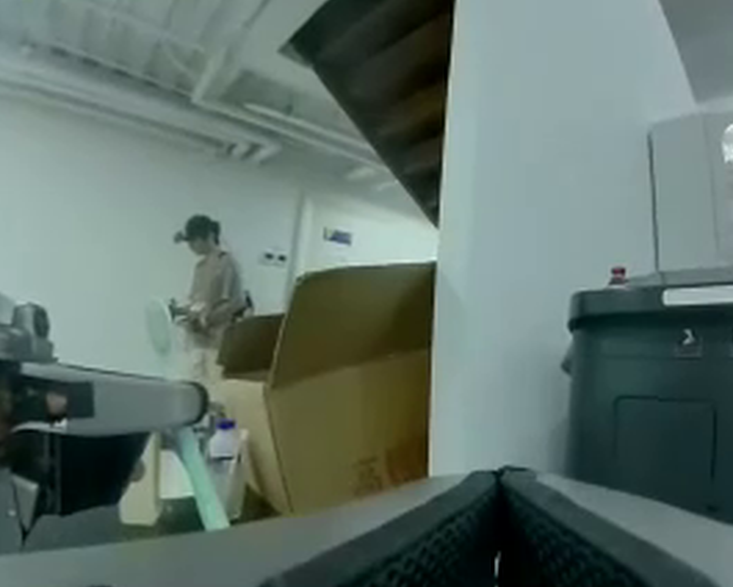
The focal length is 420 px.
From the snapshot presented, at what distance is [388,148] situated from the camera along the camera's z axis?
2.445 m

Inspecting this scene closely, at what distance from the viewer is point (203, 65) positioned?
2.628 meters

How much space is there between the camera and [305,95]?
2694 millimetres

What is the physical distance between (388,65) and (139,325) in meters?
2.394

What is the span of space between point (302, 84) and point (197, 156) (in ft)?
4.016

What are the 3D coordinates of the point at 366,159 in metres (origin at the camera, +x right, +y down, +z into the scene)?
(-0.030, -1.049, 3.254)

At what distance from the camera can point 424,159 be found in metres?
2.348

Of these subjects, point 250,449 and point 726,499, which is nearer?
point 726,499

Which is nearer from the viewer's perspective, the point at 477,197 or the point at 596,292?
the point at 596,292

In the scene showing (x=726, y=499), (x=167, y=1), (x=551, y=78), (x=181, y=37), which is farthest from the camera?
(x=181, y=37)

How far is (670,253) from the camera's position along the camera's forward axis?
4.496 feet

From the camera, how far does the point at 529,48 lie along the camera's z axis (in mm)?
927

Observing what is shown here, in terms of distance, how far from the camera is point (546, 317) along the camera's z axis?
2.998 feet

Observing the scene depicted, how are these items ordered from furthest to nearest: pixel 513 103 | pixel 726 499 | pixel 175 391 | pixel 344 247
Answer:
1. pixel 344 247
2. pixel 513 103
3. pixel 726 499
4. pixel 175 391

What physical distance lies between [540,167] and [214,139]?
9.316 feet

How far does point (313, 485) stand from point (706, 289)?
0.793m

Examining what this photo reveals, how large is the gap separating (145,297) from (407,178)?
79.63 inches

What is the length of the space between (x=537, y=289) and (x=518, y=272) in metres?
0.085

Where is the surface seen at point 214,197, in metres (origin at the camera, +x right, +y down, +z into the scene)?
(-1.192, -0.708, 3.276)

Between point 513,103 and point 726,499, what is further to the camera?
point 513,103

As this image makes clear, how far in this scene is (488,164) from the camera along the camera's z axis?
2.638ft

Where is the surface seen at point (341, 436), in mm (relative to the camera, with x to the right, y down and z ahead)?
(-59, 296, 886)

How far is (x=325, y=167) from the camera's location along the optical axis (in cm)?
374.9
